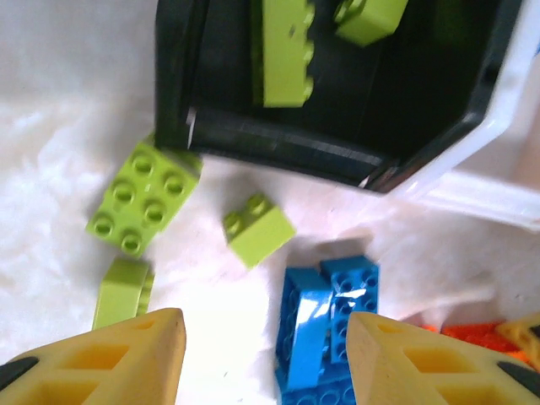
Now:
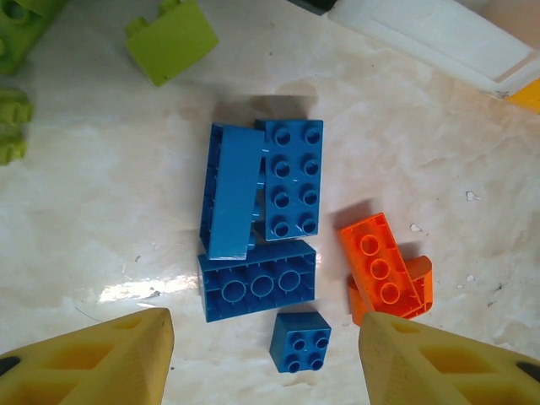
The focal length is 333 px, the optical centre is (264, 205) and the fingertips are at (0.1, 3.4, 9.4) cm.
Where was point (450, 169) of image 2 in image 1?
[499, 278]
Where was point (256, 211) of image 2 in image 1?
[325, 345]
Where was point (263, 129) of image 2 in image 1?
[330, 281]
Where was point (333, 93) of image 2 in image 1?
[386, 230]
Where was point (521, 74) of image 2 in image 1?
out of view
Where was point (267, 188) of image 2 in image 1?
[333, 322]
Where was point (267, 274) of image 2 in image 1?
[334, 389]
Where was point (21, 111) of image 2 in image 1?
[148, 285]
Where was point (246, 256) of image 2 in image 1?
[317, 381]
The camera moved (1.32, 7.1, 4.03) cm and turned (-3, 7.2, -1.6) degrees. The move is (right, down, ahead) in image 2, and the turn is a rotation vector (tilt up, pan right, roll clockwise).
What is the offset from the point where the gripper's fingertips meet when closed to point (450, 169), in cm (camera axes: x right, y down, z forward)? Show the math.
In image 1: (499, 278)
Lens distortion: small
Corrected for the turn = (499, 278) rotated by (3, -7.2, 1.6) degrees = (438, 261)
Disparity in y = 261 - 169 = 92 px
Pixels from centre = 261 - 205 = 56 px
Depth = (focal length * move down - pixels from centre * move ahead) / disparity = (333 * 7.1 - 56 * 4.03) / 92 = (2364.3 - 225.68) / 92 = 2138.62 / 92 = 23.2 cm
Right of the camera = (x - centre x) * depth / focal length = (450 - 264) * 23.2 / 333 = 13.0 cm
Down from the camera = (y - centre y) * depth / focal length = (169 - 205) * 23.2 / 333 = -2.5 cm
From the fingertips = (right, down, depth) - fingertips = (13.0, -2.5, 23.2) - (0.1, 3.4, 9.4) = (12.9, -5.9, 13.8) cm
Between the fingers? no
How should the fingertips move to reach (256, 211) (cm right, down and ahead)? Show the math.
In image 1: (325, 345)
Lens distortion: small
Corrected for the turn = (325, 345) rotated by (3, -7.2, 1.6) degrees = (278, 324)
Disparity in y = 324 - 211 = 113 px
Pixels from centre = 324 - 205 = 119 px
Depth = (focal length * move down - pixels from centre * move ahead) / disparity = (333 * 7.1 - 119 * 4.03) / 113 = (2364.3 - 479.57) / 113 = 1884.73 / 113 = 16.7 cm
Right of the camera = (x - centre x) * depth / focal length = (256 - 264) * 16.7 / 333 = -0.4 cm
Down from the camera = (y - centre y) * depth / focal length = (211 - 205) * 16.7 / 333 = 0.3 cm
From the fingertips = (right, down, depth) - fingertips = (-0.4, 0.3, 16.7) - (0.1, 3.4, 9.4) = (-0.5, -3.1, 7.3) cm
Between the fingers? no
